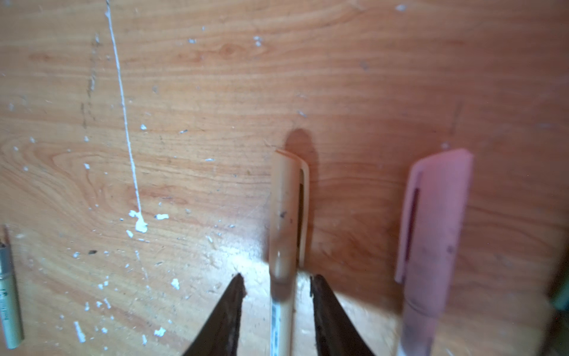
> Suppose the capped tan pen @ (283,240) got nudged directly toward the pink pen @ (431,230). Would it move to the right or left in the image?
right
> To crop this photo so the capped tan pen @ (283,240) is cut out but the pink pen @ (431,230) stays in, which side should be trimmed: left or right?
left
